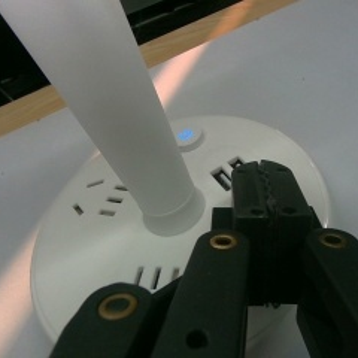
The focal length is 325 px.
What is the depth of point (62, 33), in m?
0.07
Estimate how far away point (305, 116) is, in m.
0.19
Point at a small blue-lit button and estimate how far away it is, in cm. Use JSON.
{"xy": [187, 136], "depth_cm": 15.0}
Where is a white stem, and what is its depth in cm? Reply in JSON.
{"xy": [114, 105], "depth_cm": 8.0}
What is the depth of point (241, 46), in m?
0.26
